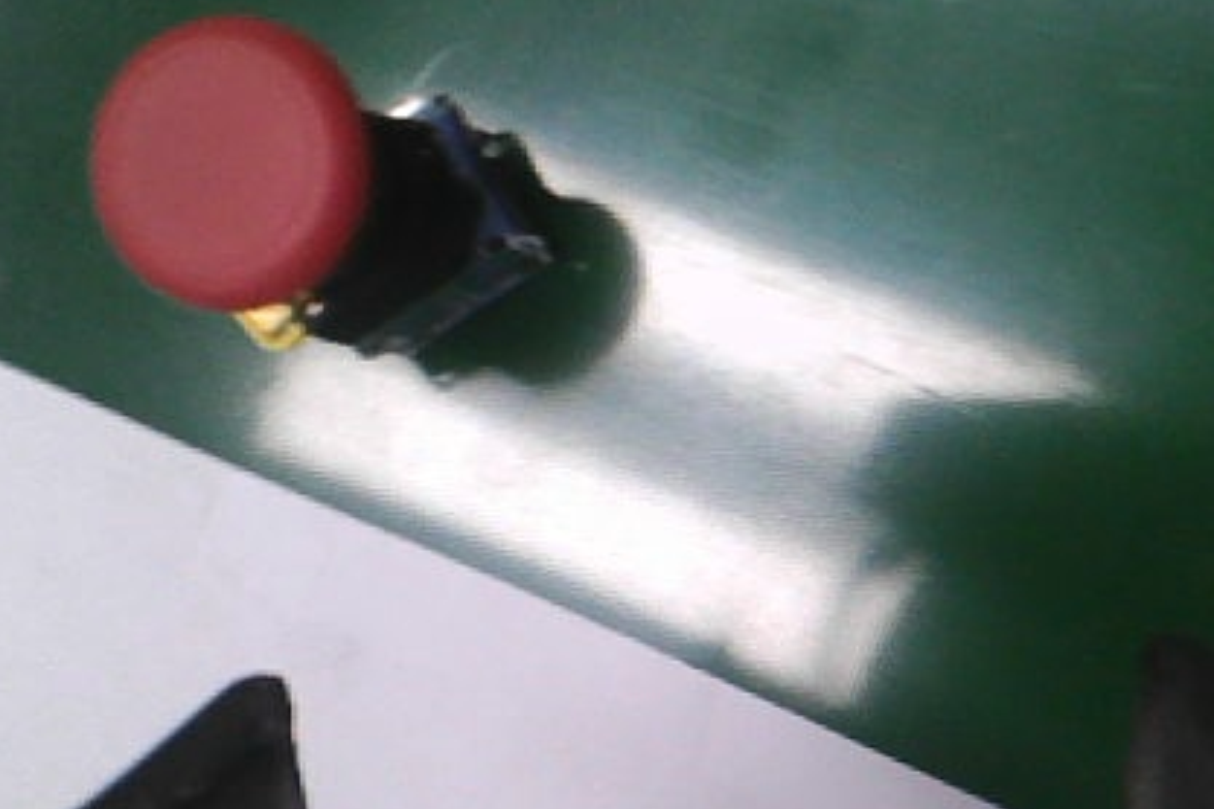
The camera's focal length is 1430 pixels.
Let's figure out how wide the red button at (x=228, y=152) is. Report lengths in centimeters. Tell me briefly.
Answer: From the image, the width of the red button at (x=228, y=152) is estimated at 3.1 centimeters.
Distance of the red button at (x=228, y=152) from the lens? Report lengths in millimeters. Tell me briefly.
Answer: From the lens, the red button at (x=228, y=152) is about 149 millimeters away.
